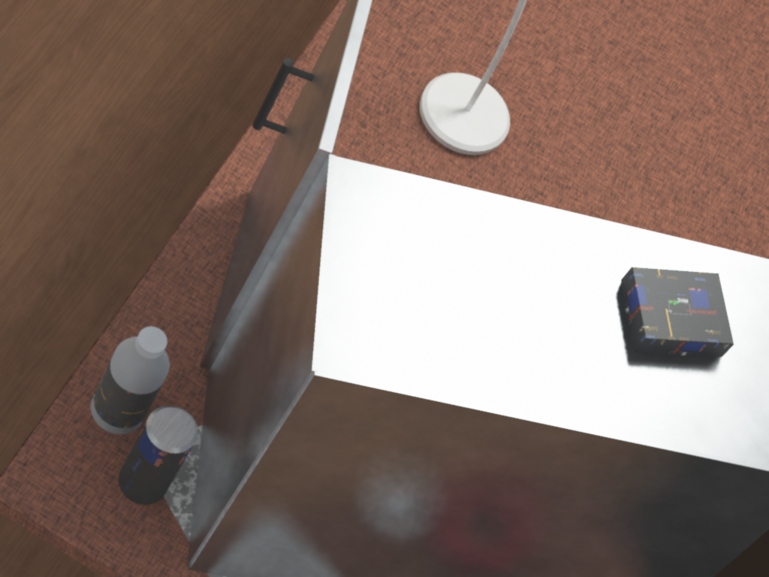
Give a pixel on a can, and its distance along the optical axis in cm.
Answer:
(158, 454), 218.5 cm

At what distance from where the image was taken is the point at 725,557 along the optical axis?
217.4cm

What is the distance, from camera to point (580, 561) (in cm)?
219.9

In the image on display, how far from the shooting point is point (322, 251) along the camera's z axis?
77.65 inches

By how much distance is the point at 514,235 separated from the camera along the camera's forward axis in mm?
2053

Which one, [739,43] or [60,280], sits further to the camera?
[60,280]

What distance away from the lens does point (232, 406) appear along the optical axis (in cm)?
221.7

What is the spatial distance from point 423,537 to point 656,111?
0.841 m

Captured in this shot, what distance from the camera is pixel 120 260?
3.367 metres

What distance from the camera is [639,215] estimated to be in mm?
2699

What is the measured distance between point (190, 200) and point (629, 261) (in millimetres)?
1487

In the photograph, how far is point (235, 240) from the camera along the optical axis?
2.487 meters

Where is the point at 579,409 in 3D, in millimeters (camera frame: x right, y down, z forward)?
(176, 109, 1979)

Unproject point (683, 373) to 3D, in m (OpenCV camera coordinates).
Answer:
(0.279, 0.079, 2.037)

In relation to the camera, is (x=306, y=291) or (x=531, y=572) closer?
(x=306, y=291)

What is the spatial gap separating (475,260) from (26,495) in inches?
21.98

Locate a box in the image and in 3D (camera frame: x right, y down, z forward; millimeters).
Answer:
[677, 312], at (272, 22, 2035)

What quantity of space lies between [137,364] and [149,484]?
12.7cm

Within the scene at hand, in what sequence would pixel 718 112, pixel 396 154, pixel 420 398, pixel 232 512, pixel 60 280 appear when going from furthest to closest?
pixel 60 280 → pixel 718 112 → pixel 396 154 → pixel 232 512 → pixel 420 398
